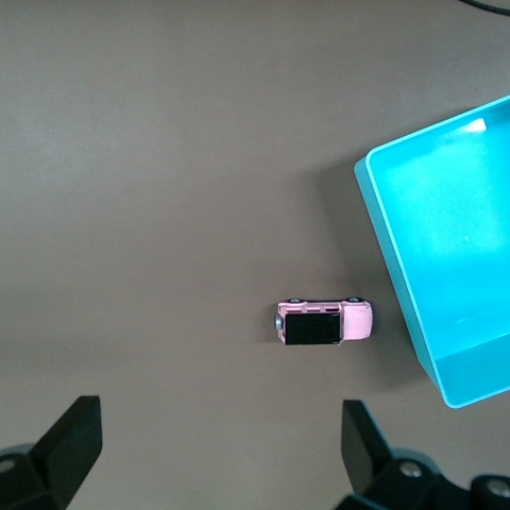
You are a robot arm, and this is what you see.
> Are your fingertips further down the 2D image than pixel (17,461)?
Nope
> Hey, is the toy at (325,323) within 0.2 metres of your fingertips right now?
Nope
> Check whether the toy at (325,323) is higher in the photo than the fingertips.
Yep
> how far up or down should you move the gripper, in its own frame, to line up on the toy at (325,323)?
Down: 0.067 metres
